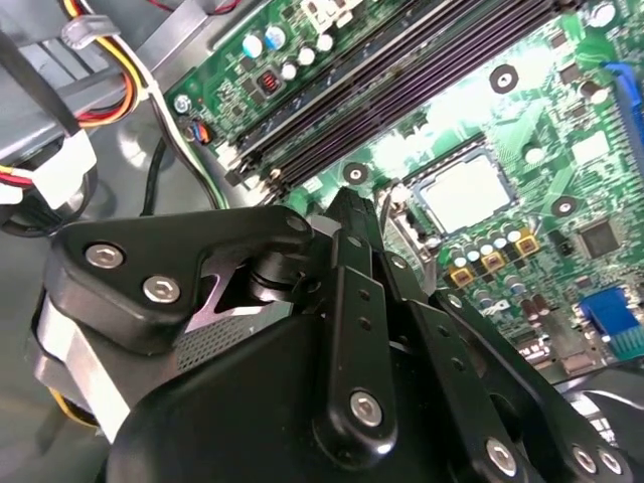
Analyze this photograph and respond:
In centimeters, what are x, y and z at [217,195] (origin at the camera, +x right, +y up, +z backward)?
(-5.2, 2.2, -19.9)

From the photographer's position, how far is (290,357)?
2.95 inches

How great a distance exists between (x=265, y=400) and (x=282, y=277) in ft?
0.16

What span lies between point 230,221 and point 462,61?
121 mm

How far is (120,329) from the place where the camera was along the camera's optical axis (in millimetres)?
69

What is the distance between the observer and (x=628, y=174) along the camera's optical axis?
18.8 centimetres

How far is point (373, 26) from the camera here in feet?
0.52

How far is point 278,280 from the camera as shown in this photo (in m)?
0.11

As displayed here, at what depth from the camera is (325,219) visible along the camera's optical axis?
13.5cm

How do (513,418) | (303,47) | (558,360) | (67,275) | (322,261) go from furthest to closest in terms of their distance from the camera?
(558,360) → (303,47) → (322,261) → (513,418) → (67,275)

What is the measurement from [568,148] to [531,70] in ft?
0.14

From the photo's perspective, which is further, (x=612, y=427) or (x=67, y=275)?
(x=612, y=427)

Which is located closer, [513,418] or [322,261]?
[513,418]

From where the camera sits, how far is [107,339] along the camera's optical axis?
0.07 meters

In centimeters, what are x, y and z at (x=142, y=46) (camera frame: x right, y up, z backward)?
(-7.8, 8.4, -17.2)

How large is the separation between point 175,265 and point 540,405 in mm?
85

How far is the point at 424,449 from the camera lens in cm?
6.9

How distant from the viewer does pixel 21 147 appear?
0.353 ft

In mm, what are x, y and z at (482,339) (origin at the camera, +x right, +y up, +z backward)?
(43, -27, -106)

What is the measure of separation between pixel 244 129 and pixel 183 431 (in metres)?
0.15

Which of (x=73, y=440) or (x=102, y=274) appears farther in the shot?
(x=73, y=440)

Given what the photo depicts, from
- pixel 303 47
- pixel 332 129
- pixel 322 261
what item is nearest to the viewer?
pixel 322 261

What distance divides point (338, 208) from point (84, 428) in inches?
6.41
